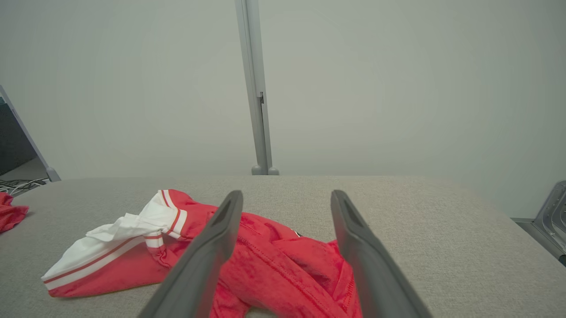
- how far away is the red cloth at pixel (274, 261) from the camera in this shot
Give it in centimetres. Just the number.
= 21.2
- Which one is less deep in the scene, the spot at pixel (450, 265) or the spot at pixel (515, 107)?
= spot at pixel (450, 265)
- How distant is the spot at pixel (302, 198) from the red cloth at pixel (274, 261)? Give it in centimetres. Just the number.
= 20.2
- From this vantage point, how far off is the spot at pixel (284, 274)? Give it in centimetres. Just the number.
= 20.6
